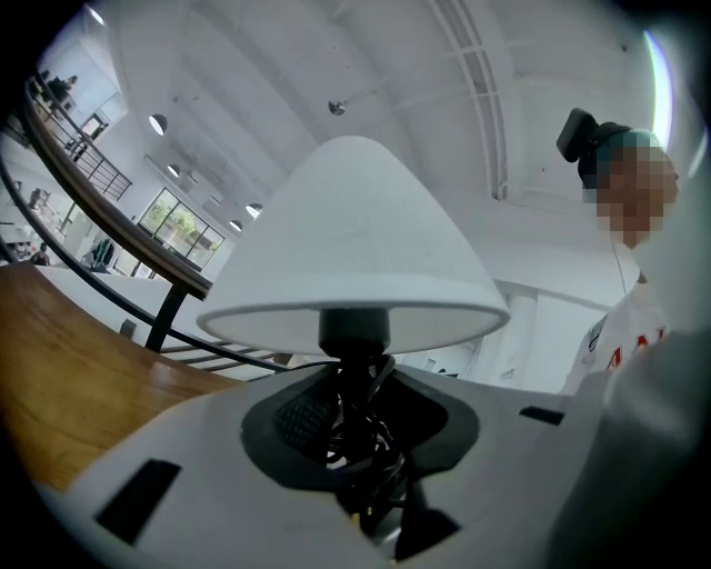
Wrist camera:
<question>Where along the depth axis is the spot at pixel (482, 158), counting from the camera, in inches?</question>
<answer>It's 58.7in away.</answer>
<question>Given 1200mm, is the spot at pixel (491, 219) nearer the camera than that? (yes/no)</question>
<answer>no</answer>
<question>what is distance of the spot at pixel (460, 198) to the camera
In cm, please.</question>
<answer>Its depth is about 211.1cm.</answer>
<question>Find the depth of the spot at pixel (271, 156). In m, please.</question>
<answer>Roughly 3.055m.</answer>
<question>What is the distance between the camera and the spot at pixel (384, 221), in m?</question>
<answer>The camera is 0.065m from the spot at pixel (384, 221).</answer>
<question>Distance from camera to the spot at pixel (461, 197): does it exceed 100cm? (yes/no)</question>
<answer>yes</answer>
